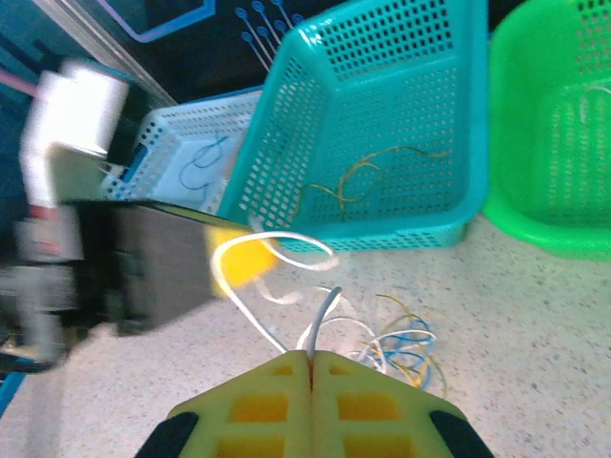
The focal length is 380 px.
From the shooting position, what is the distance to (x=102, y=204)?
0.551 feet

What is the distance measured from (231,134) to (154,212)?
0.501m

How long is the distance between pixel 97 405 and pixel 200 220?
463 mm

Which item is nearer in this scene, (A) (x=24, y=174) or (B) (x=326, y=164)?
(B) (x=326, y=164)

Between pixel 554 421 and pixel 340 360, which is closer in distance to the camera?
pixel 340 360

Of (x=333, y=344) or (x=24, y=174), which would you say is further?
(x=24, y=174)

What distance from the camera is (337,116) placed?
53.8 cm

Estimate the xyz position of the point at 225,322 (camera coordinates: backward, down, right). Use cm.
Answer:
(-45.9, 11.0, -10.0)

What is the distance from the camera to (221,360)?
43.3 centimetres

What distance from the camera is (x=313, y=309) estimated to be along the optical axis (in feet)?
1.332

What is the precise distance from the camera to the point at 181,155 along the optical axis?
0.710 meters

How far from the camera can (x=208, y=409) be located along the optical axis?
6.5 centimetres

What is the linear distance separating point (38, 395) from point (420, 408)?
2.299ft

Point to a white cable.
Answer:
[324, 312]

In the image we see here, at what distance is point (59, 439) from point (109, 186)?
15.08 inches

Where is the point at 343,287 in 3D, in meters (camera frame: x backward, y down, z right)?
(-0.402, 0.059, 0.039)

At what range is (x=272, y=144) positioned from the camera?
460 mm

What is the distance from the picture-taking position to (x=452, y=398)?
0.301 metres
